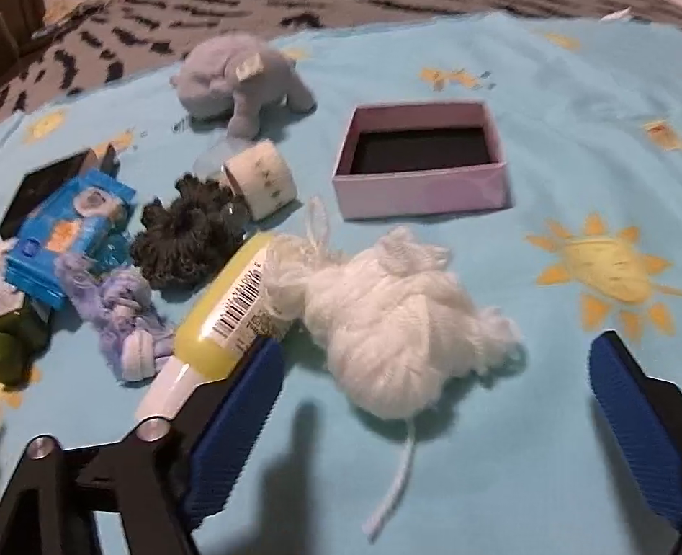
the surface at column 550, row 458 depth from viewpoint: 11.3 cm.
range to the surface at column 276, row 63: 26.2 cm.
the surface at column 276, row 24 observed depth: 51.7 cm.
